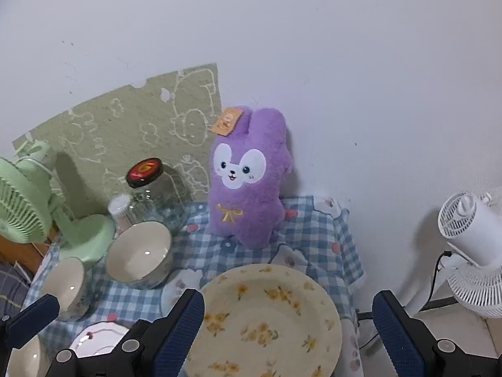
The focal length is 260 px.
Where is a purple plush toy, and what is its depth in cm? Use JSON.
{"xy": [251, 160], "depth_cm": 36.1}
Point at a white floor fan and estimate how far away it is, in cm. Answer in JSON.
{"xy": [500, 237], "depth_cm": 35.3}
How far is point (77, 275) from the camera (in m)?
0.339
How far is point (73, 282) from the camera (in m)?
0.340
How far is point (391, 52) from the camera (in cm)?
31.5
